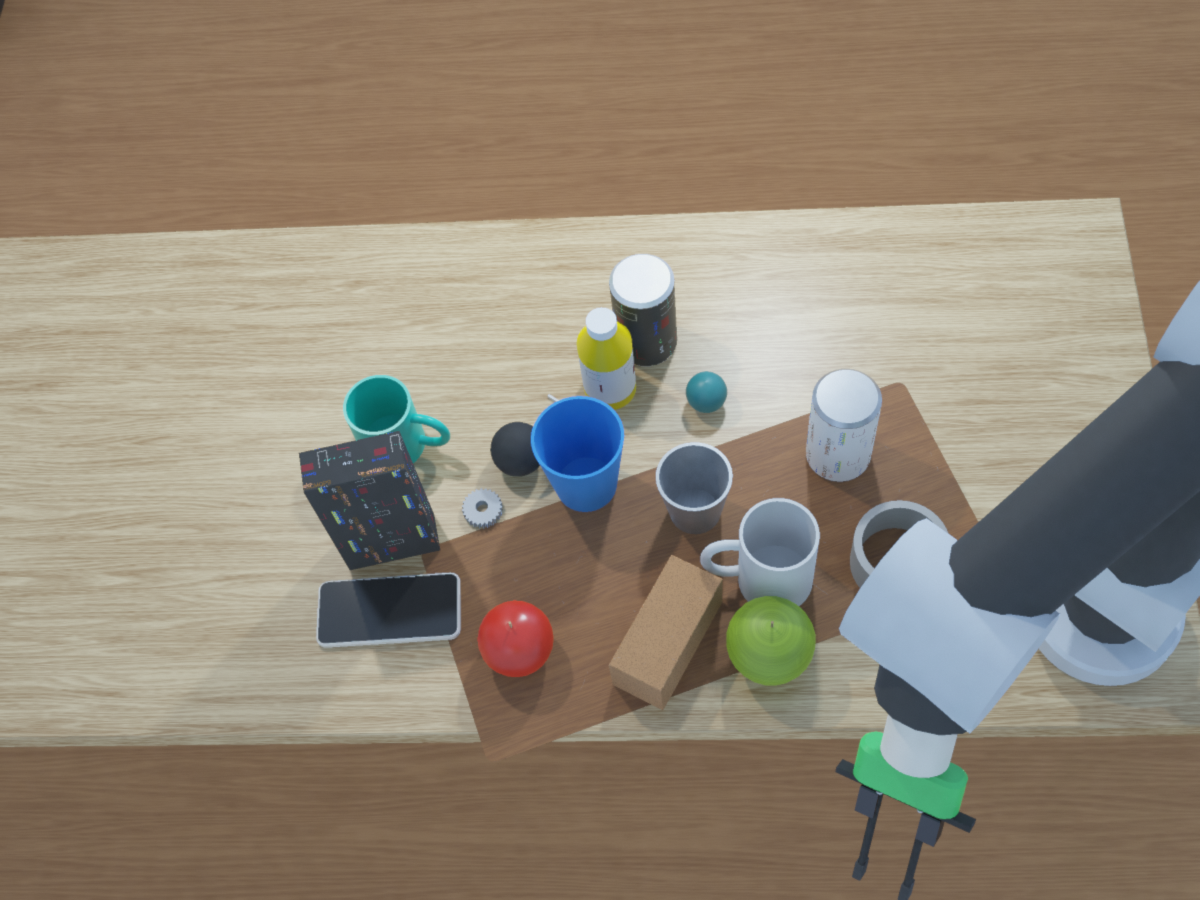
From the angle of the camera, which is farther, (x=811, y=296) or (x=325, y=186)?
(x=325, y=186)

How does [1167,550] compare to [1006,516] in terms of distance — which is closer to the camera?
[1006,516]

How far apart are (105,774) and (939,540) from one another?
1.499 metres

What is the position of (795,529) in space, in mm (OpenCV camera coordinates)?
(188, 76, 1385)

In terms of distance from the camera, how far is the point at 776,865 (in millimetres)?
1978

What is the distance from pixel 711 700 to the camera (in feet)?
4.496

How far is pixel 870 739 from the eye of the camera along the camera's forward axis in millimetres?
1130

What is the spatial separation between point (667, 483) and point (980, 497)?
1.037 feet

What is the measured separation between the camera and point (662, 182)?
8.296 ft

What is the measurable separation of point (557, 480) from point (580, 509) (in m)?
0.081

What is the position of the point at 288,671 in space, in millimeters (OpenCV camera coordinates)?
(-306, 218, 1416)

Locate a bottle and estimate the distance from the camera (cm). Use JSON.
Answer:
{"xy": [606, 359], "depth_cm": 143.8}

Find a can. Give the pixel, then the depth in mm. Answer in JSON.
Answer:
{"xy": [646, 306], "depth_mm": 1439}

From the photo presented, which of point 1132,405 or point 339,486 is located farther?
point 339,486

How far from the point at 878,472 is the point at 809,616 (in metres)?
0.173

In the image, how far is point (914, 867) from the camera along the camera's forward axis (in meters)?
1.152

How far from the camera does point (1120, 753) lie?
2013mm

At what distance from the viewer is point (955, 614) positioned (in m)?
1.004

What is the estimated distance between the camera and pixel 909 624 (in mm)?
1015
